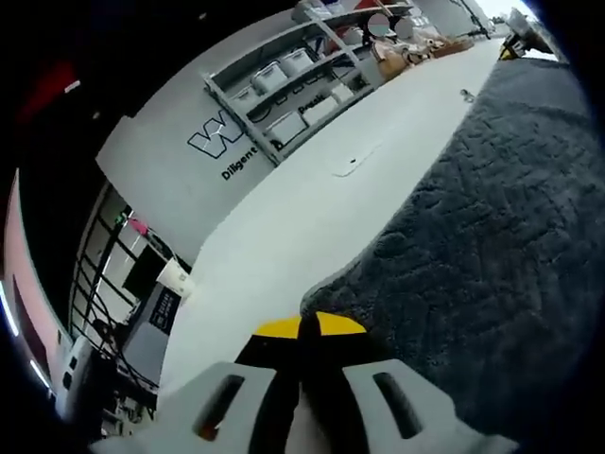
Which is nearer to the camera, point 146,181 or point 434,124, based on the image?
point 434,124

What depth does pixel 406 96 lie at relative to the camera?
37.7 centimetres

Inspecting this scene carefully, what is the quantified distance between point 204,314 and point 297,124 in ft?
7.189

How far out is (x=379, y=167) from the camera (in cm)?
21.5

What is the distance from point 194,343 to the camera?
0.208 m

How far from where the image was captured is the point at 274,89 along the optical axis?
1.613 metres

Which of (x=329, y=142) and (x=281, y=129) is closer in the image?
(x=329, y=142)

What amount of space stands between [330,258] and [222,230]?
0.540 m

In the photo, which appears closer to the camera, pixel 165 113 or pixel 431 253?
pixel 431 253

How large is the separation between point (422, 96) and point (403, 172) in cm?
29.7

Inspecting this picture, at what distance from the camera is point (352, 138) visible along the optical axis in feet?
1.250

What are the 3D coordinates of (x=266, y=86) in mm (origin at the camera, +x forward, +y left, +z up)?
(1595, 399, 1378)

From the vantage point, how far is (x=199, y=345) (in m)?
0.196

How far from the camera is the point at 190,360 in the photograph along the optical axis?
18.2 centimetres

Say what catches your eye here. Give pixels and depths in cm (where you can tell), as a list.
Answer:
- dark grey plush towel (482,227)
- white table (285,227): 27.5 cm
- paper cup (176,275): 37.2 cm

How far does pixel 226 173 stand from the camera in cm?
227.1

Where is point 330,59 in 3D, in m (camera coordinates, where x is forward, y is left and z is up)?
(1.668, -0.270, 1.895)

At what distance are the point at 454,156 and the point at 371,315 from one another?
0.477 feet
